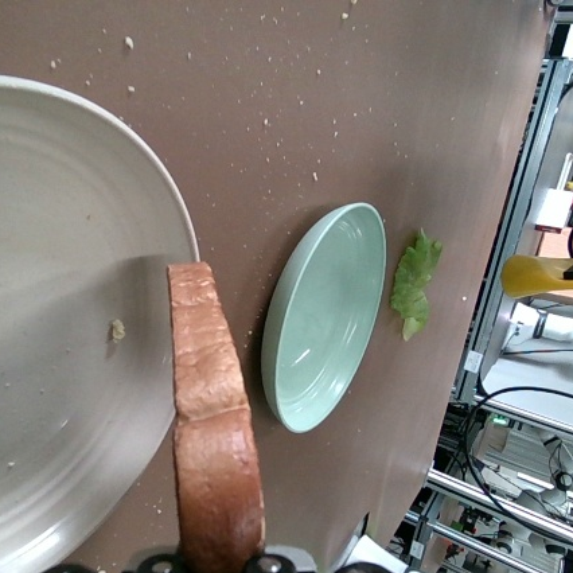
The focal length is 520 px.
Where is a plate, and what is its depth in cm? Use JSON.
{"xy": [324, 306], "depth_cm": 47.4}
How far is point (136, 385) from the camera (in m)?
0.27
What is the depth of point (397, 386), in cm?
84.9
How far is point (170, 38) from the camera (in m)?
0.24
